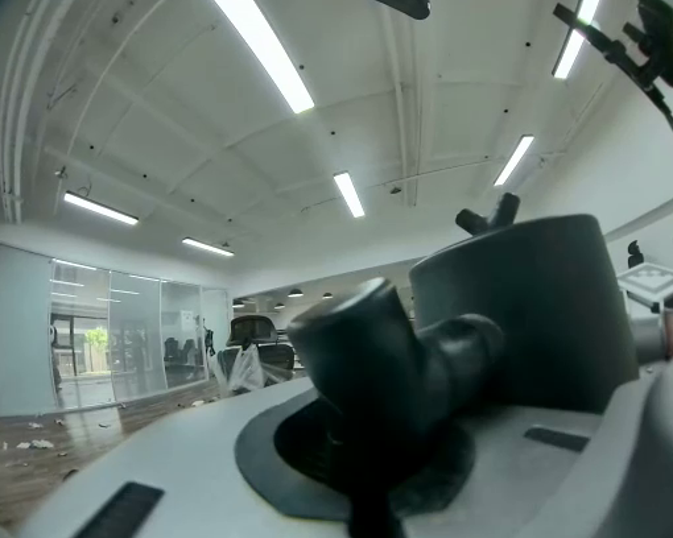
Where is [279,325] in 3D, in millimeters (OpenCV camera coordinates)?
(-1888, 1835, 6281)

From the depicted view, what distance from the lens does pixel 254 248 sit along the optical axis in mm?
5701

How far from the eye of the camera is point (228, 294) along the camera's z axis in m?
5.669

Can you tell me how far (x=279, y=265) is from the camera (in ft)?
17.765

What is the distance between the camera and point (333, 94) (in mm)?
2134

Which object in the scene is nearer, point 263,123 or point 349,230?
point 263,123

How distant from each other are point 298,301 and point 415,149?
5.146 m

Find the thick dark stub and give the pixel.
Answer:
[371,356]

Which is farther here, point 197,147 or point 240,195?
point 240,195

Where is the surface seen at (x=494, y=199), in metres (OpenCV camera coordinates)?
(3.944, -1.771, 4.052)

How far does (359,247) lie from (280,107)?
3373 mm

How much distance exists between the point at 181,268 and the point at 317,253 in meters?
3.626

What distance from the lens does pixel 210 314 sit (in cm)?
496.9

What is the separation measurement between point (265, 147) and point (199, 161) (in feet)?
4.011

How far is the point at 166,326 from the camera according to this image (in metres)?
3.823

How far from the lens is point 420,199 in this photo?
4494mm

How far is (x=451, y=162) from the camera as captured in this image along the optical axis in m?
3.311
